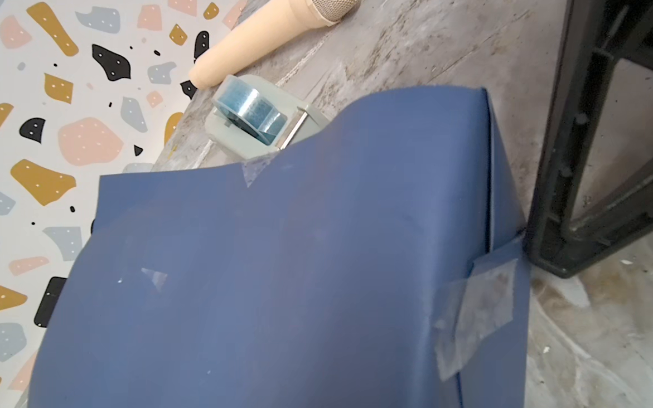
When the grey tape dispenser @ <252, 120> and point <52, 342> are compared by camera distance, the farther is the grey tape dispenser @ <252, 120>.
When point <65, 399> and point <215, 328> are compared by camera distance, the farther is point <65, 399>.
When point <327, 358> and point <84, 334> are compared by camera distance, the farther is point <84, 334>.
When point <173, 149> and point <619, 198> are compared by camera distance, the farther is point <173, 149>.
